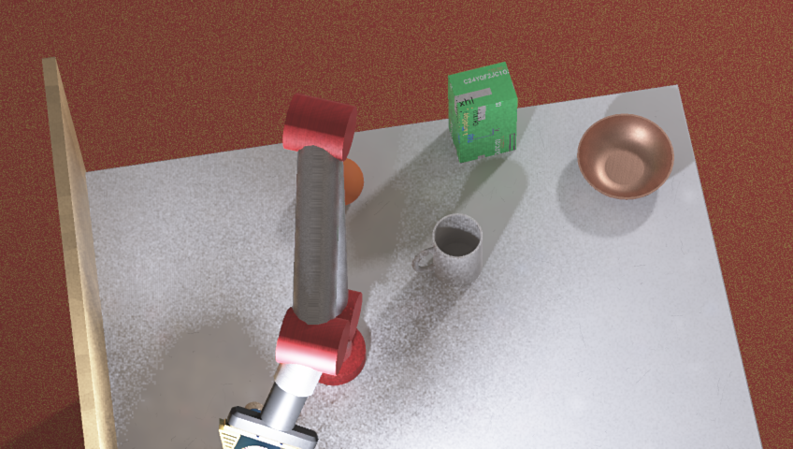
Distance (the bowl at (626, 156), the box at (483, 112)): 0.27 meters
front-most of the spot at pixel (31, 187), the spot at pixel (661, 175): The spot at pixel (661, 175)
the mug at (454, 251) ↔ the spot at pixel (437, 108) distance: 1.06 meters
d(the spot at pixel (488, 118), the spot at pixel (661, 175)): 0.29 meters
